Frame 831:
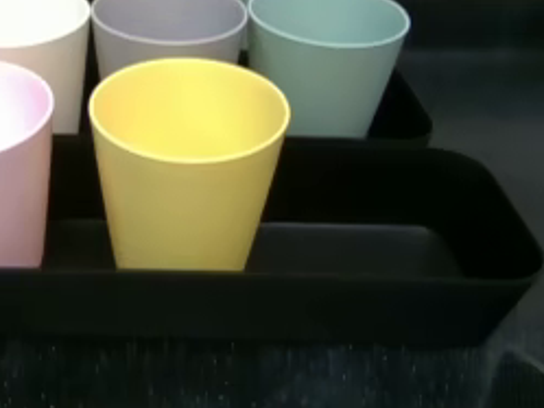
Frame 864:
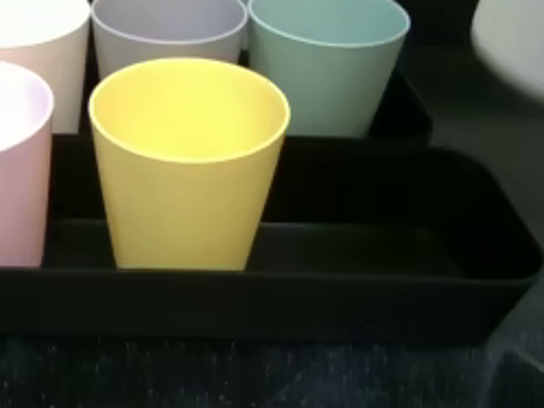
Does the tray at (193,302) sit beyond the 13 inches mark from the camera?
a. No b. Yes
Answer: a
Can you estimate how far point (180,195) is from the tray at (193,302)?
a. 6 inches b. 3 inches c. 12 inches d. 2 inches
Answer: d
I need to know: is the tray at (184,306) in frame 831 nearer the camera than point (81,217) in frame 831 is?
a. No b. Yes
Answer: b
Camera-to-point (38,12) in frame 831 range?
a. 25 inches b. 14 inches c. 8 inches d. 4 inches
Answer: b
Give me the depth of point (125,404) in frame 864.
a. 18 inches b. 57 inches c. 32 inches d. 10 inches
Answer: d
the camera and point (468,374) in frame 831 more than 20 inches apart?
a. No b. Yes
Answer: a
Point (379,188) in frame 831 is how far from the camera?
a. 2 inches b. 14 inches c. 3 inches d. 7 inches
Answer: b
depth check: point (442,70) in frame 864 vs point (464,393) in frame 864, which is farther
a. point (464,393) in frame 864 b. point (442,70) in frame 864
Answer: b
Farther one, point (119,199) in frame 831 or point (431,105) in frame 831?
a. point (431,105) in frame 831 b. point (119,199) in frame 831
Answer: a
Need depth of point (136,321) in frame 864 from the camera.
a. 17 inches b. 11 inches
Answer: b
